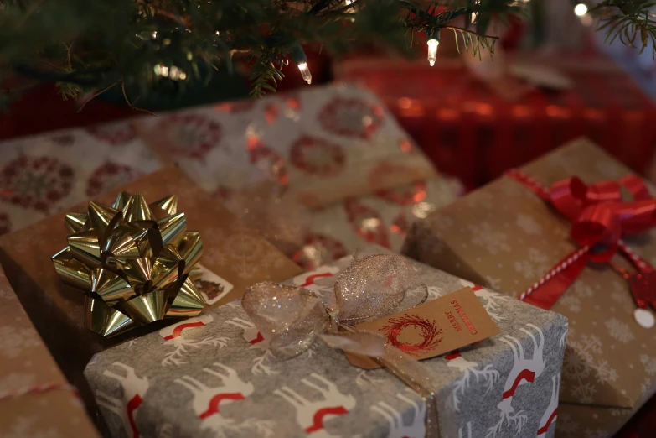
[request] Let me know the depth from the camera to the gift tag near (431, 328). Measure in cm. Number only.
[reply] 49.6
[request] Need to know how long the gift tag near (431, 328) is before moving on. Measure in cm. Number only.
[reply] 8.3
